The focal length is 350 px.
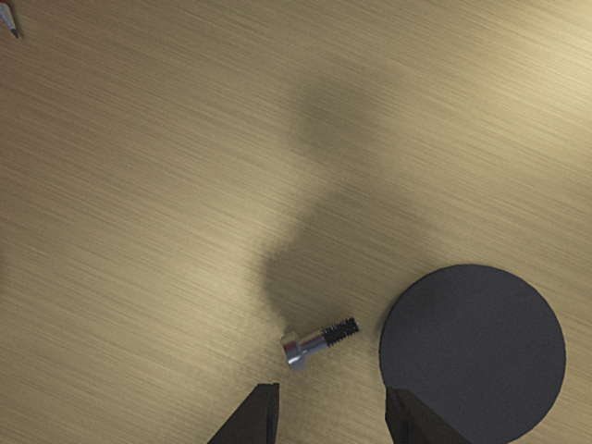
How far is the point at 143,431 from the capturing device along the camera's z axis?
0.173 m

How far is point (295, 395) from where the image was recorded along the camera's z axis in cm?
17.2

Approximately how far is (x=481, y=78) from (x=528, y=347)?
134 mm

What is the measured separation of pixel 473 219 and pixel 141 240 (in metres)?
0.165

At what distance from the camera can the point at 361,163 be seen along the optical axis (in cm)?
17.2

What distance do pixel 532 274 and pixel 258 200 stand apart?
141mm

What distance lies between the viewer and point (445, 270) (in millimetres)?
168

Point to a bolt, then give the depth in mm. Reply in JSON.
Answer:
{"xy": [314, 343], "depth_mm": 158}

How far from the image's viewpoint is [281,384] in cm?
17.3

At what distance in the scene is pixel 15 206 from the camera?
6.86 inches

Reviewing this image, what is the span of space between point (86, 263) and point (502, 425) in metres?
0.219

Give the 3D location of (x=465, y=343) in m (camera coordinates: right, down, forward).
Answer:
(0.082, 0.059, 0.168)

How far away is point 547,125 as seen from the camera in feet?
0.563

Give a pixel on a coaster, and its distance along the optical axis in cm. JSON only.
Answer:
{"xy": [475, 351], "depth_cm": 16.8}

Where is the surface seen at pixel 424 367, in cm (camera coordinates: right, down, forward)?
(6.2, 7.1, 16.8)

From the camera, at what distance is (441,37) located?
0.172m
